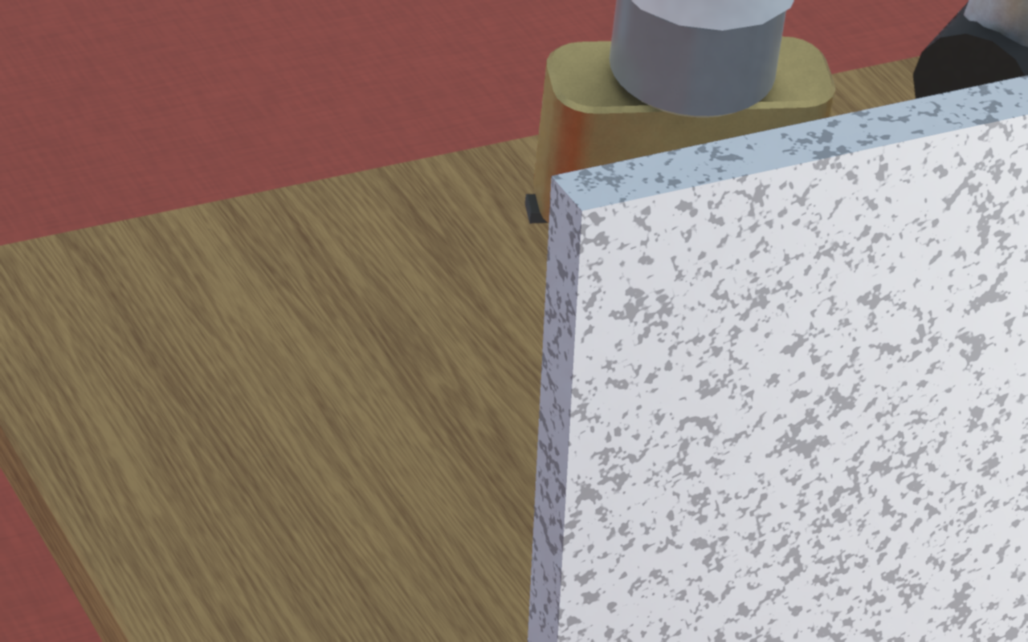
Q1. How far off is point (976, 183) from whoever took this picture, in feet? Leave out the unit.
A1. 3.6

Q2. How far off is point (556, 135) from whoever took this picture, in feet? Leave out the unit.
A2. 4.6

Q3. How far off is point (952, 552) from whoever took this picture, in feet? Leave out the unit.
A3. 3.9

